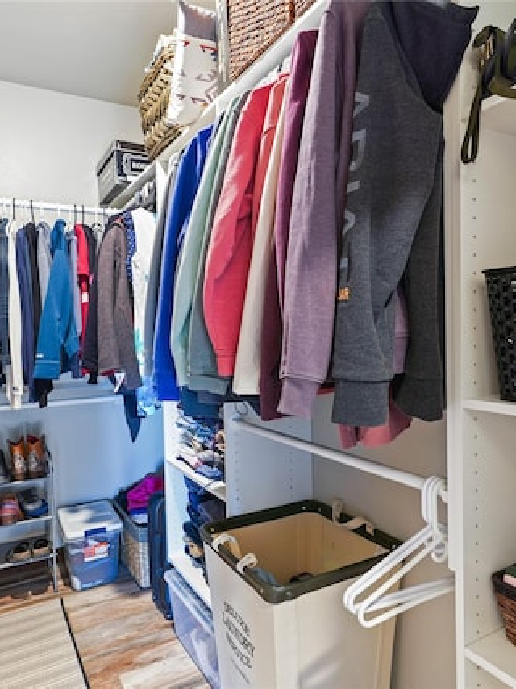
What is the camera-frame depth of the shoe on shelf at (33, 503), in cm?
244.4
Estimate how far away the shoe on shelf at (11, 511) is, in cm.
235.5
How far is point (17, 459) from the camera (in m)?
2.40
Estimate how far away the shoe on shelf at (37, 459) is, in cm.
244.2
